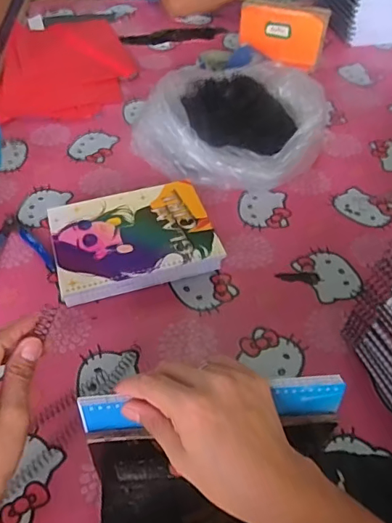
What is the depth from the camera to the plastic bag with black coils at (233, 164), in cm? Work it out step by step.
Edges: (132, 126), (328, 126)
Physical span across the view ~ 30.0 cm
Span in the image = 328 - 132 = 196 px
Focal length ~ 490 px
Depth = focal length * physical span / span in the image = 490 * 30.0 / 196 = 75.0 cm
